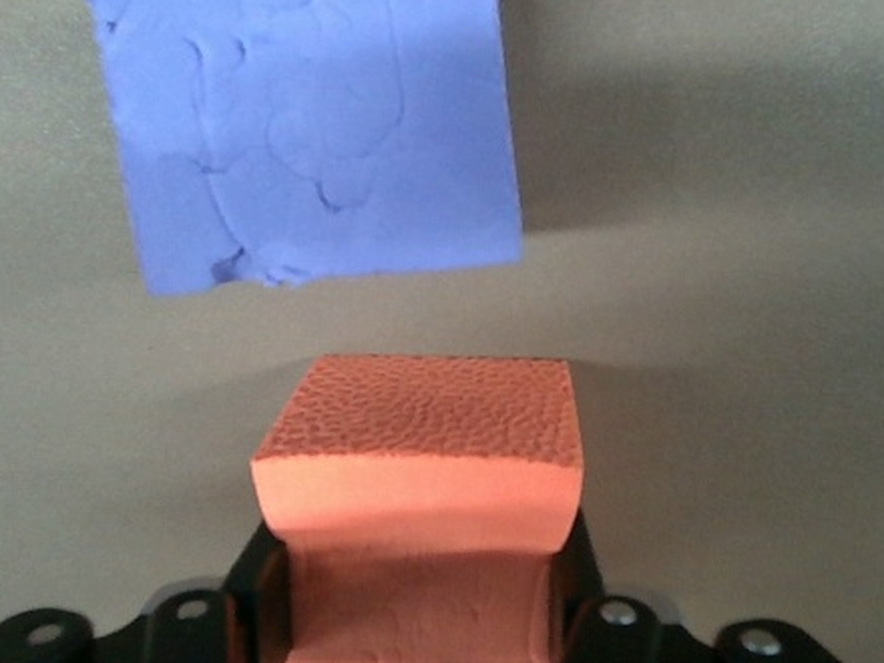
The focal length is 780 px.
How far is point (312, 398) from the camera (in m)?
0.164
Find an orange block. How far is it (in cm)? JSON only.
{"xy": [420, 443], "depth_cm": 14.4}
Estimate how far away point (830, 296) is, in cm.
18.3
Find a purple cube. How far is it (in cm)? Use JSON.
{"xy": [308, 113], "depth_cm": 11.4}
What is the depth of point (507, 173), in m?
0.116
